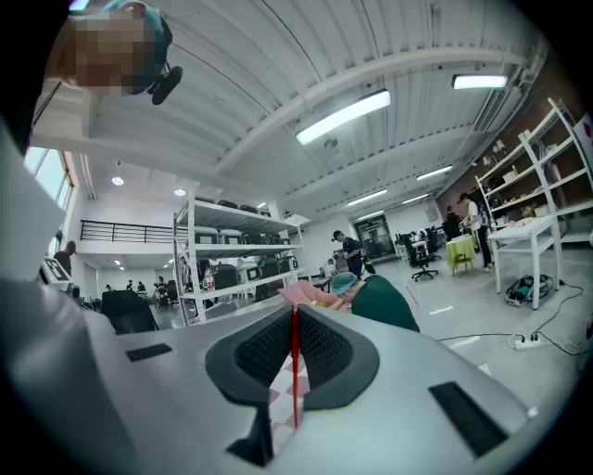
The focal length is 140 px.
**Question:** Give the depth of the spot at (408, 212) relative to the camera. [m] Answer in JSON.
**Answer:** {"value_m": 4.76}

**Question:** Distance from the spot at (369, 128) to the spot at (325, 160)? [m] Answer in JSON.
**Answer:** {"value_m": 1.03}

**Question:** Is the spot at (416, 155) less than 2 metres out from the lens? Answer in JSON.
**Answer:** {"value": false}

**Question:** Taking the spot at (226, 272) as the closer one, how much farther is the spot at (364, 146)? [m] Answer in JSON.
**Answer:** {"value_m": 0.92}

